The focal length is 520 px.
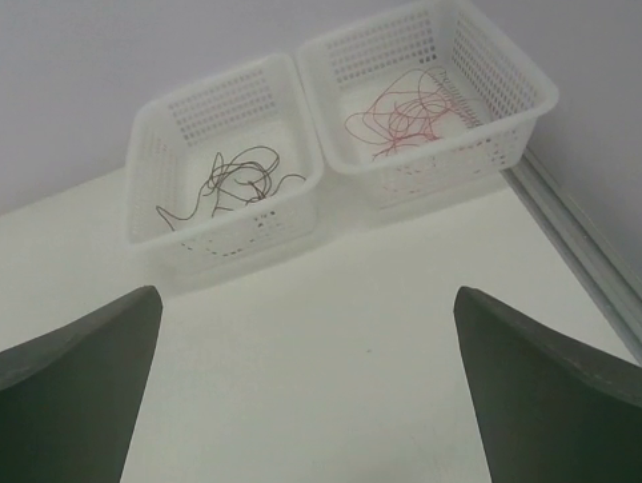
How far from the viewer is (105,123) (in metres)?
0.87

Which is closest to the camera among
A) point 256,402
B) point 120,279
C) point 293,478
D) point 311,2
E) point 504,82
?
point 293,478

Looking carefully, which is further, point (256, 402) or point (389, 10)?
point (389, 10)

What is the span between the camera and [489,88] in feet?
2.36

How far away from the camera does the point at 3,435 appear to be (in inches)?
2.91

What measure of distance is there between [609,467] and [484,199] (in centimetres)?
58.8

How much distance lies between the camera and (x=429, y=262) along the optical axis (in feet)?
1.95

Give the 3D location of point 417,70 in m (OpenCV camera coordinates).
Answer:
(0.159, -0.282, 0.857)

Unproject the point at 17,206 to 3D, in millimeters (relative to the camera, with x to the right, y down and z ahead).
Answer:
(-565, -66, 946)

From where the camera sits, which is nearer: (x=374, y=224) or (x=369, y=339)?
(x=369, y=339)

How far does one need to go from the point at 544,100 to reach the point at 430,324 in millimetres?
276

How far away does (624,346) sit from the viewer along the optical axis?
475 millimetres

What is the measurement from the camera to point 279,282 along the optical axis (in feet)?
2.10

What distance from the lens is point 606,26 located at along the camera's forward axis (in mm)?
462

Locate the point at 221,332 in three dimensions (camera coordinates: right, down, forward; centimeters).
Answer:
(-11.8, 10.8, 61.3)

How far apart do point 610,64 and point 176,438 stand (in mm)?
556

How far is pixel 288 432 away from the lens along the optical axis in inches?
19.96

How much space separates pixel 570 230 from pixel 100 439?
58.5 centimetres

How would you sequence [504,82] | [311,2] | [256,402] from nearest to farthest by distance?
[256,402] < [504,82] < [311,2]

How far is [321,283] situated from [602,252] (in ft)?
1.02

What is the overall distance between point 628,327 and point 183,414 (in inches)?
18.06

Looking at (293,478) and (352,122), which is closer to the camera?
(293,478)

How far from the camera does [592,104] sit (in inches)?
20.91
